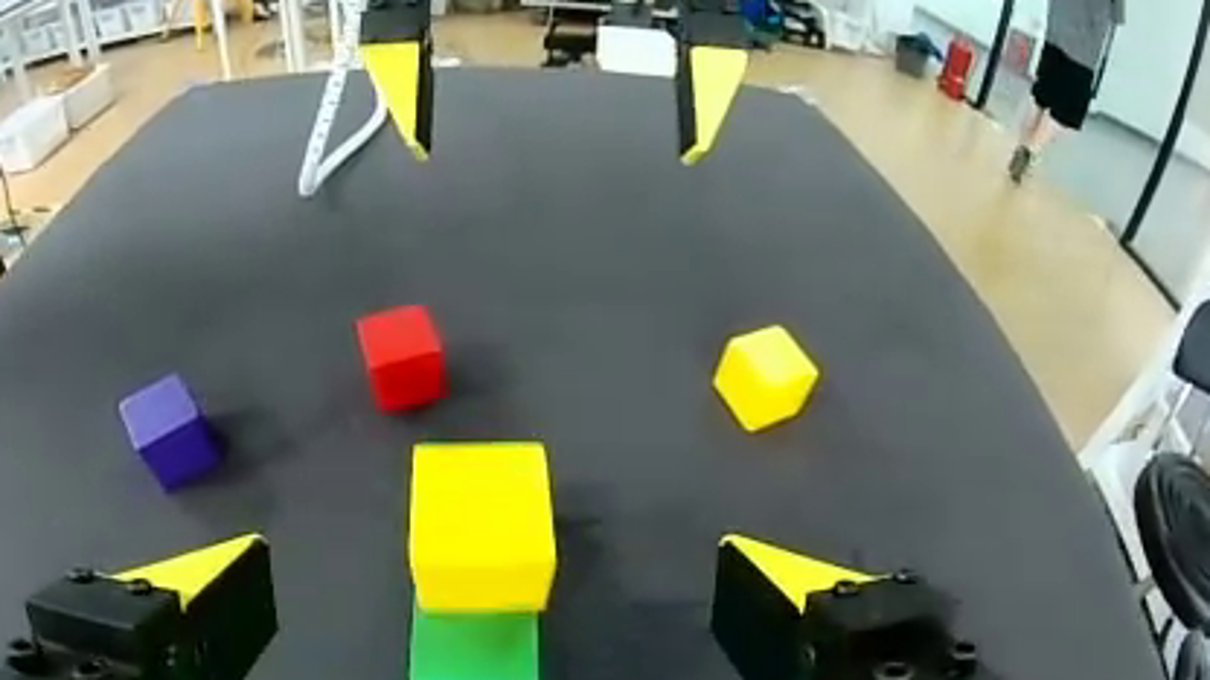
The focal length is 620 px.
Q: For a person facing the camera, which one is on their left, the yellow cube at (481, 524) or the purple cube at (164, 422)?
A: the yellow cube
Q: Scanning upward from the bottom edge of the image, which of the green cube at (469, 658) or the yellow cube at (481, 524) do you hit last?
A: the yellow cube
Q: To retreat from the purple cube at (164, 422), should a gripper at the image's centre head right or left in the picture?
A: right
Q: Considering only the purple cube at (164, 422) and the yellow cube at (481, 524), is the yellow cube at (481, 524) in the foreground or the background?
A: the foreground
